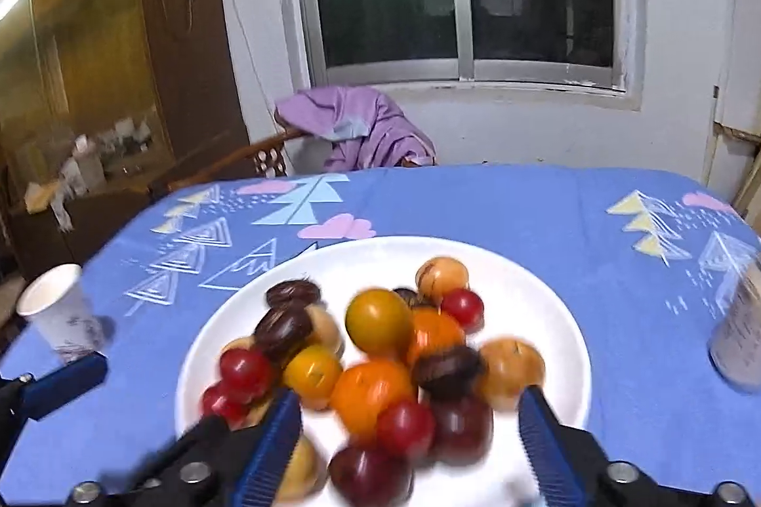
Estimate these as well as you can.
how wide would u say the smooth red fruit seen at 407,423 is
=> 1.1 in
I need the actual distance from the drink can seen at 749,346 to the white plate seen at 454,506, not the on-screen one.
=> 8.6 in
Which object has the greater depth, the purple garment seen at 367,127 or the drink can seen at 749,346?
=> The purple garment
